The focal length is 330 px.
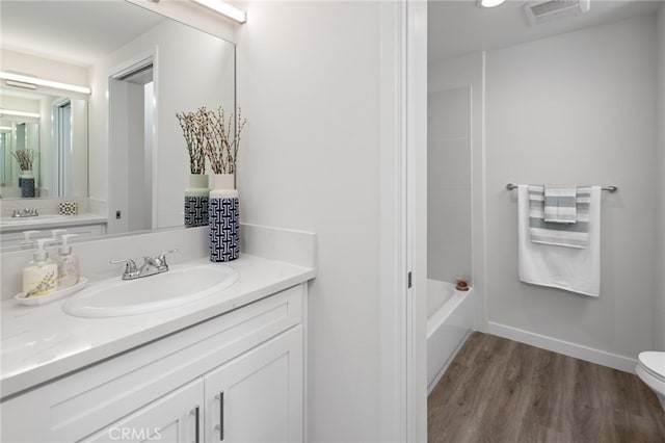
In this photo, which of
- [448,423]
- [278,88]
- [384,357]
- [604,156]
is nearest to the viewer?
[384,357]

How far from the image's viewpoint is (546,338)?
2.46 m

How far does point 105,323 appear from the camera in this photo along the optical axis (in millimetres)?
798

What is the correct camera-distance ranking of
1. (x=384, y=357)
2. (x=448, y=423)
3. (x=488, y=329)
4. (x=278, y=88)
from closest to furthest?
(x=384, y=357) < (x=278, y=88) < (x=448, y=423) < (x=488, y=329)

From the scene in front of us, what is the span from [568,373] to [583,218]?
1014 mm

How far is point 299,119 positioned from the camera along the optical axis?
1.31 m

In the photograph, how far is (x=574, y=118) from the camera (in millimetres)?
2271

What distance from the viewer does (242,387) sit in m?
1.03

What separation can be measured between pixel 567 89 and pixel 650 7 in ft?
1.77

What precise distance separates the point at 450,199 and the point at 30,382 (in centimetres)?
273

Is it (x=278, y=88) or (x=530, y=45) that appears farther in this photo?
(x=530, y=45)

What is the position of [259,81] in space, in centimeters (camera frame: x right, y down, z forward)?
(-32, -62, 147)

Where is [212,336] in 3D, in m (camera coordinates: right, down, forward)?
(-0.34, 0.33, 0.95)

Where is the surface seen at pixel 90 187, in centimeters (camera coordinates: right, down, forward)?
(-90, -13, 123)

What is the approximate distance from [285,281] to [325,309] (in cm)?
21

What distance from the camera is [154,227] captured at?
1.38m

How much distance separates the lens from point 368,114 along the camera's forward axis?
1.11 meters

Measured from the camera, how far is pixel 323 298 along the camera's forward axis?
1.27 m

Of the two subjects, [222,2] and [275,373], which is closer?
[275,373]

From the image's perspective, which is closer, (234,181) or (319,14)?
(319,14)

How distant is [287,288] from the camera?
3.92 ft

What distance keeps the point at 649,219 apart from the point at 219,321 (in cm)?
255

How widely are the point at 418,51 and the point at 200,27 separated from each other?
0.97 metres
